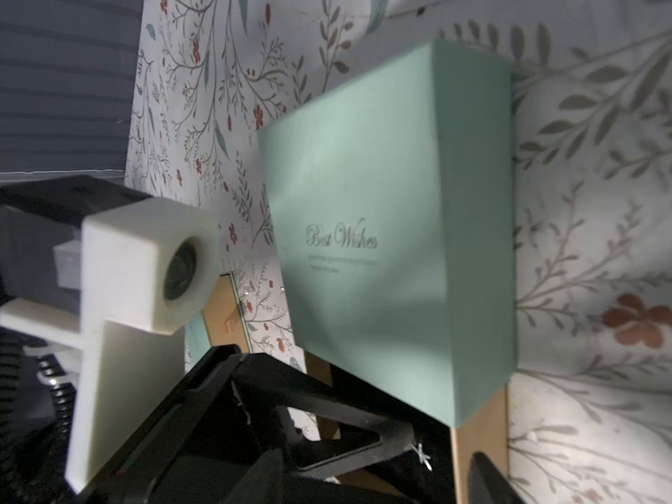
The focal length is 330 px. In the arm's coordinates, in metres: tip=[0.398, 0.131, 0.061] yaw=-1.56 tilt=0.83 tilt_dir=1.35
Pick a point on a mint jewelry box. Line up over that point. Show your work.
Mint jewelry box: pixel (389, 166)
Where the gripper would land: (475, 395)
Error right in the picture ≈ -0.012 m
Error up in the picture ≈ 0.079 m
Picture right, in the arm's axes = (cos(yaw), sin(yaw)) = (cos(-1.56), sin(-1.56)) = (0.011, -1.000)
Picture up, in the arm's axes = (-sin(yaw), cos(yaw)) = (1.000, 0.011)
Move = error right × picture right + error up × picture up = -0.012 × (0.011, -1.000) + 0.079 × (1.000, 0.011) = (0.079, 0.013) m
Target = tip + move = (0.398, 0.131) + (0.079, 0.013) = (0.477, 0.144) m
Distance to move = √(0.079² + 0.013²) = 0.080 m
Lined up before the move (within 0.02 m)? 0.080 ≥ 0.02, so no
